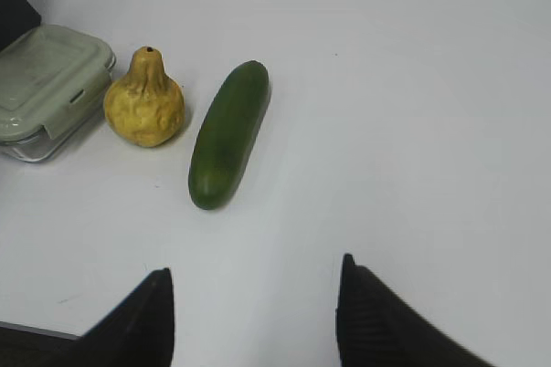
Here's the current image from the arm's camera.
The distance from the camera to the cucumber is 399 mm.
I need to move sideways to line up with the cucumber, and the move is 19 mm left.
The sideways correction needed to align the end effector with the pear is 93 mm left.
Seen from the wrist camera, the lunch box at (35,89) is offset from the fingertips by 189 mm left.
To be level with the lunch box, the gripper must still advance 311 mm.
Ignoring sideways offset, the pear is ahead of the fingertips along the approach axis by 302 mm.
